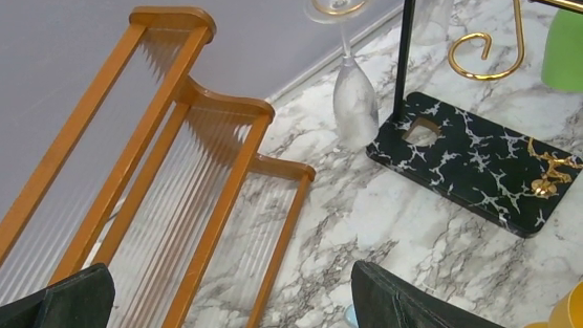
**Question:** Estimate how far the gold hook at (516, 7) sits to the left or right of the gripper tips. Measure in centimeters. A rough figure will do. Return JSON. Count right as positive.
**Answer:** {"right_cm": 26}

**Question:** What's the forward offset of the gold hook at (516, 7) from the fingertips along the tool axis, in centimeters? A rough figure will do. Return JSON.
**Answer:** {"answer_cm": 32}

